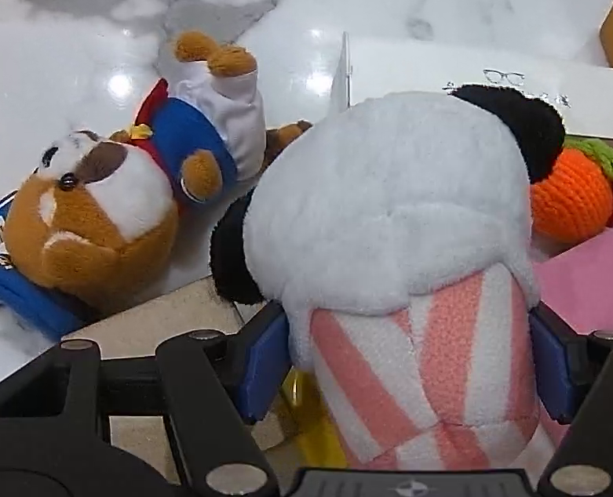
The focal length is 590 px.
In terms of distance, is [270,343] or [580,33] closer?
[270,343]

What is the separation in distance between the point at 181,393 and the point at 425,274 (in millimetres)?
55

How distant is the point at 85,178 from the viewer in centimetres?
18.1

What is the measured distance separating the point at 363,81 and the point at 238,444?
0.196 metres

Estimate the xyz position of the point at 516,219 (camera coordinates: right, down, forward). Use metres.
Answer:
(0.049, -0.006, 0.131)

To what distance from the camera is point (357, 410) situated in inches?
4.63

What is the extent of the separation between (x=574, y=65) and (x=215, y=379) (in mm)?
250

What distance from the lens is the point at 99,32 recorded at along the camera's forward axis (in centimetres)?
27.3

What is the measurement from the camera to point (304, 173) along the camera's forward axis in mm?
138

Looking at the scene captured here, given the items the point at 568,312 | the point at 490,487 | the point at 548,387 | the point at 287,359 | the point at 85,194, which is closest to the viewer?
the point at 490,487

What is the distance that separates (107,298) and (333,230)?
0.097 m

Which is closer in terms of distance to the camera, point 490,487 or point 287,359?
point 490,487

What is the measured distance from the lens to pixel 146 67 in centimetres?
26.8

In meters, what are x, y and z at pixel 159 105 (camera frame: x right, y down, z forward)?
(-0.055, -0.051, 0.208)

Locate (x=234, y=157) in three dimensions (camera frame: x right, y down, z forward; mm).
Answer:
(-27, -33, 216)

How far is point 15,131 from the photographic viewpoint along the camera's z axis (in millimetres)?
247

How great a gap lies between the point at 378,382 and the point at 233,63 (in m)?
0.133

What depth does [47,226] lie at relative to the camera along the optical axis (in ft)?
0.574

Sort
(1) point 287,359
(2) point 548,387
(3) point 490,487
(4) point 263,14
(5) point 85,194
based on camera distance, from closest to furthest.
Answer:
1. (3) point 490,487
2. (2) point 548,387
3. (1) point 287,359
4. (5) point 85,194
5. (4) point 263,14

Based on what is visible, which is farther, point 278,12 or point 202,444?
point 278,12

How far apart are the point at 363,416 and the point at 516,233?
54 millimetres

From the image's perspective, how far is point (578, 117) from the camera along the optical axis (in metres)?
0.246

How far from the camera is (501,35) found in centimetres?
30.1
